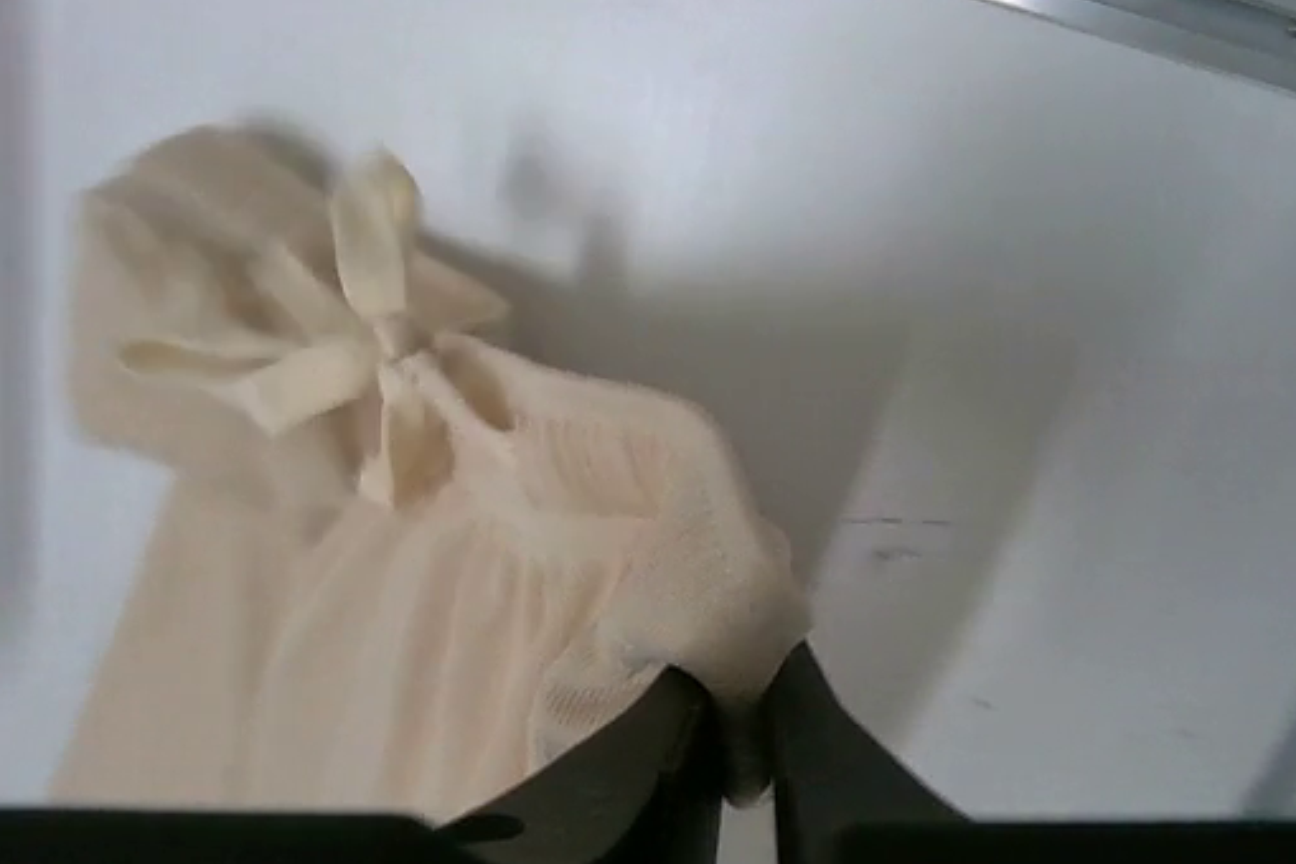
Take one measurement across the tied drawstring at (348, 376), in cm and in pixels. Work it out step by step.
Real size ≈ 7.3 cm
Edge pixels: (257, 256), (423, 475)
Size in pixels = √((423 − 257)² + (475 − 256)²) = 275 px
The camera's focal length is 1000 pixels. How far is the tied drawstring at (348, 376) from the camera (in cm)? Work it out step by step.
Depth = focal length × real size / size in pixels = 1000 × 7.3 / 275 = 26.5 cm
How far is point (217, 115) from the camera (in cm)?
28.0
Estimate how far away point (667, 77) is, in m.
0.257
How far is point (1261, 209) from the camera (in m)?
0.244
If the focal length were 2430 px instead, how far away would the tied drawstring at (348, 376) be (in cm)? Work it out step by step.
Depth = focal length × real size / size in pixels = 2430 × 7.3 / 275 = 64.5 cm
